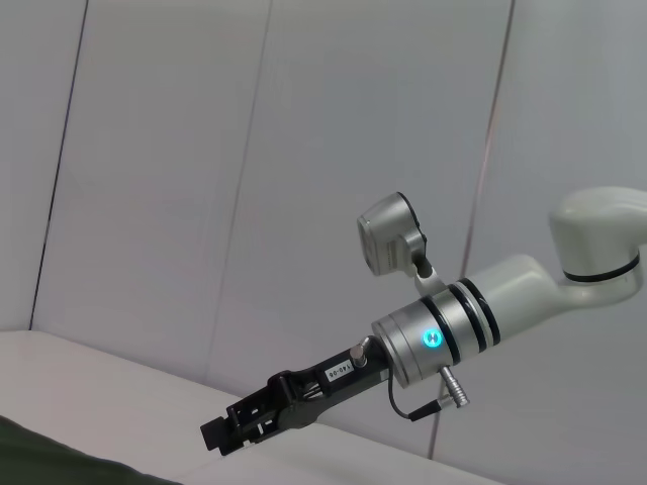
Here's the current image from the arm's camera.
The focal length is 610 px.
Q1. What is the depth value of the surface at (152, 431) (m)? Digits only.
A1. 0.725

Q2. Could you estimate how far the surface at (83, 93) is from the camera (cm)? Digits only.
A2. 111.1

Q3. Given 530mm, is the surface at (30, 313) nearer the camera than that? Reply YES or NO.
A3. NO

